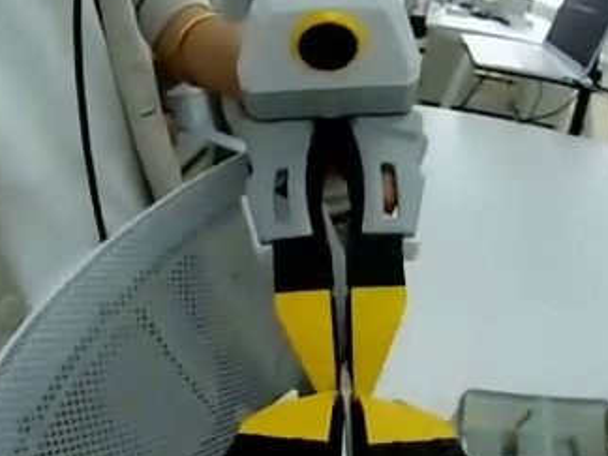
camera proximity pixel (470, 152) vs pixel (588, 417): Pixel (588, 417).
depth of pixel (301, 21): 13 cm.
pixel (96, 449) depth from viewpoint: 16 cm.
